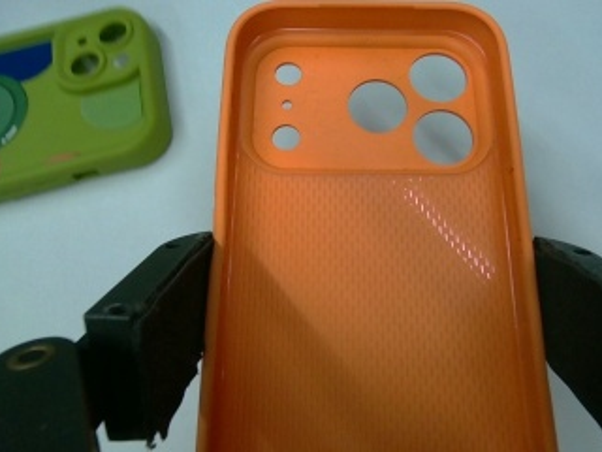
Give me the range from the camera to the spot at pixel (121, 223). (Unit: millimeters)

Close to 164 millimeters.

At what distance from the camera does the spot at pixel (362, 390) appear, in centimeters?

Its depth is about 8.1 centimeters.

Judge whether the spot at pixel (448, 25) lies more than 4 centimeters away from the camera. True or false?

True.

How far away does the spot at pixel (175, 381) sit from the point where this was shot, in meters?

0.071 meters.

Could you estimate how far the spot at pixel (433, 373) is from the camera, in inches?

Its depth is about 3.2 inches.

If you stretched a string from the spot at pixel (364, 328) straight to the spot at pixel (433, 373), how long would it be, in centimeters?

About 1.7 centimeters, straight-line.

